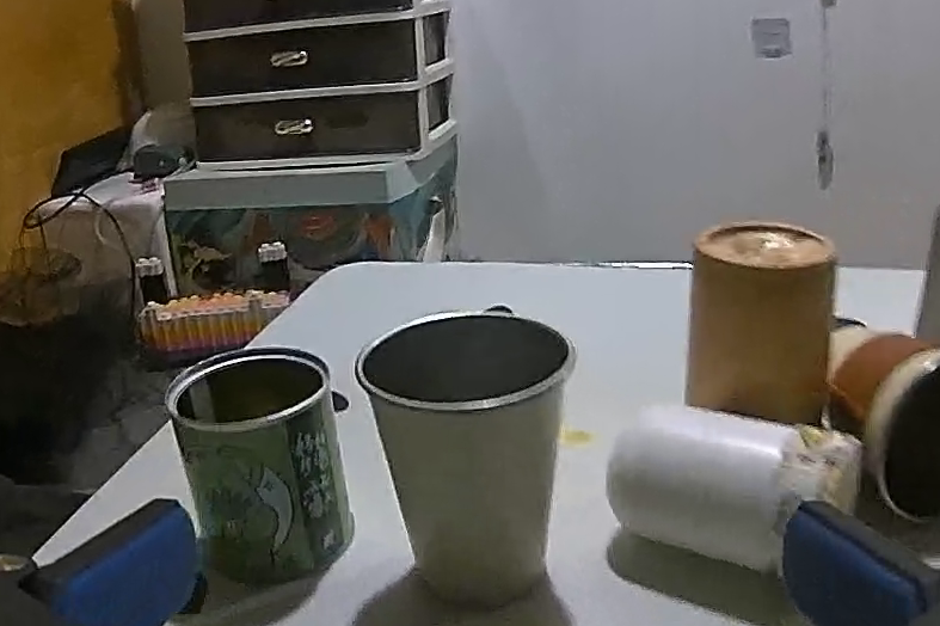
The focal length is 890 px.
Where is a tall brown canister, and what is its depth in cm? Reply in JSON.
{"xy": [760, 277], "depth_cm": 36.1}
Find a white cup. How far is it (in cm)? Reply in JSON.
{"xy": [480, 553], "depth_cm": 33.5}
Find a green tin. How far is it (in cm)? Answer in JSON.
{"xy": [255, 429], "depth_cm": 33.9}
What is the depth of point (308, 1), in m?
1.045
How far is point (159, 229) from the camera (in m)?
1.085
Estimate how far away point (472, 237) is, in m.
1.331
